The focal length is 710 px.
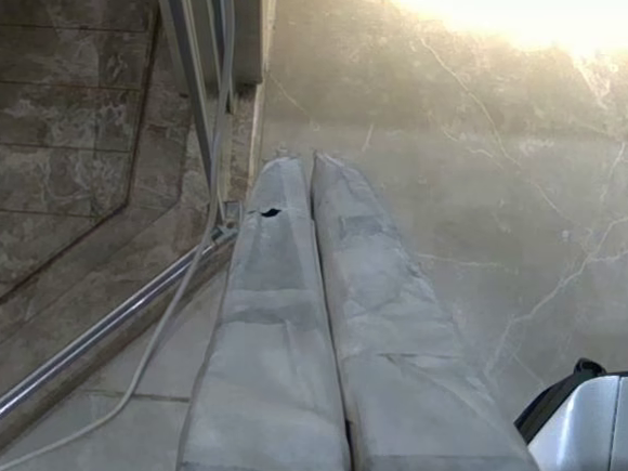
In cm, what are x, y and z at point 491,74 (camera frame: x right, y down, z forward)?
(18.8, -17.7, 78.8)

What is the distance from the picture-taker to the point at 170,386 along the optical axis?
2.090 ft

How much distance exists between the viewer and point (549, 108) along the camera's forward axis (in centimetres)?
77.9

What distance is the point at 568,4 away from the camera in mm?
823

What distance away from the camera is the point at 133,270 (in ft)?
2.137

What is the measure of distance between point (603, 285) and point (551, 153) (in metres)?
0.148

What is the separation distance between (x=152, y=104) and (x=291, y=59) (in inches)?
6.28

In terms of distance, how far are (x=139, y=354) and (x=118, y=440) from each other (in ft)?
0.251

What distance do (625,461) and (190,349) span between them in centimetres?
36.1

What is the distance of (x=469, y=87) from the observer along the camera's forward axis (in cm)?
77.9

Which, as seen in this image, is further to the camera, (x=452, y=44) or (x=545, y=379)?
(x=452, y=44)

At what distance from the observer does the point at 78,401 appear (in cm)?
62.1

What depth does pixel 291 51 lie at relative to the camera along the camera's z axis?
0.764 m

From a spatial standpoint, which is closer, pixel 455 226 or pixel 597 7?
pixel 455 226

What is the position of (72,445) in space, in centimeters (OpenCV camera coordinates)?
(-21.5, 18.5, 60.9)

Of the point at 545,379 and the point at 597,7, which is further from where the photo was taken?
the point at 597,7

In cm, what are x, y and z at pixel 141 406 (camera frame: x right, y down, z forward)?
(-15.8, 15.3, 62.7)

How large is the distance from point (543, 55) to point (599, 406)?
0.463 m

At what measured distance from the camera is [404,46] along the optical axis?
787 millimetres

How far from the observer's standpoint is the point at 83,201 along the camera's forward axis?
670 millimetres

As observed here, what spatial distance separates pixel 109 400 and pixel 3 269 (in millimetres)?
158
